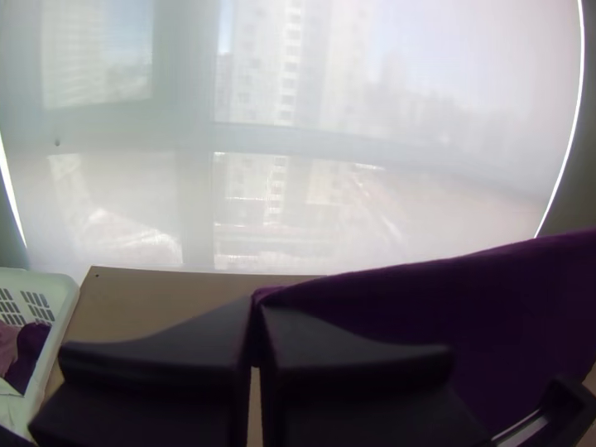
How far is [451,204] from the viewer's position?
747mm

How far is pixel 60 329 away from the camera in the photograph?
28.7 cm

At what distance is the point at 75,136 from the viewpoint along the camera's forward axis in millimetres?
478

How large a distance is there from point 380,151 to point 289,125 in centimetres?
22.2

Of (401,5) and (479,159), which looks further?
(479,159)

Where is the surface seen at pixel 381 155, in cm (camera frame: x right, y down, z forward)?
(19.8, -15.8, 63.9)

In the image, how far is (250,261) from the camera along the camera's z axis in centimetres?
73.3

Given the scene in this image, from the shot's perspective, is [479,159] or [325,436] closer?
[325,436]

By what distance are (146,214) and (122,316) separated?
32.0 centimetres

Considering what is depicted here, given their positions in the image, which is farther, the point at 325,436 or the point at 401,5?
the point at 401,5

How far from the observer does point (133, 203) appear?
0.59m

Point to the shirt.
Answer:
[472, 306]

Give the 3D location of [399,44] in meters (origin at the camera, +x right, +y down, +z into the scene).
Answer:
(0.236, -0.385, 0.506)

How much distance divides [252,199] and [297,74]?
0.30 m

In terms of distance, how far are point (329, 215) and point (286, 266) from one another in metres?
0.18

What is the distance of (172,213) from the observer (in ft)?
2.05

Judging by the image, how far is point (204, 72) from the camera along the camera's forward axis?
48.2 centimetres

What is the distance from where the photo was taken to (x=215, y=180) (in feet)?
1.98
